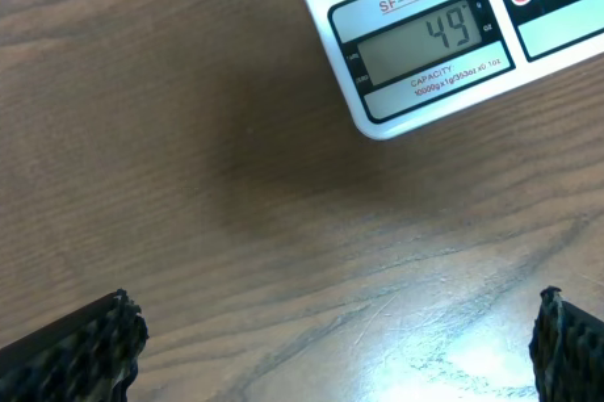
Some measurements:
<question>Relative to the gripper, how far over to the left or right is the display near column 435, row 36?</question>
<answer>Right by 4.3 cm</answer>
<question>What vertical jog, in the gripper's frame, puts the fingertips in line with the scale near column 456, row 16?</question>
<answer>Up by 5.2 cm</answer>
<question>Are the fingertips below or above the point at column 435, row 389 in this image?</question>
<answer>Above</answer>
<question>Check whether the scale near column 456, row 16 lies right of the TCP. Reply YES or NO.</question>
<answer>YES</answer>
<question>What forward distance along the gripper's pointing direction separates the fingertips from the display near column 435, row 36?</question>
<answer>Roughly 12.1 cm</answer>
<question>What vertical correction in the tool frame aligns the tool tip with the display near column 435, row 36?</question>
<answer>Up by 4.4 cm</answer>
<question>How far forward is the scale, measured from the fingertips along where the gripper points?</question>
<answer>Roughly 12.5 cm</answer>
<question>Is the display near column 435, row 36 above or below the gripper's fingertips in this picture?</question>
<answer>Above</answer>
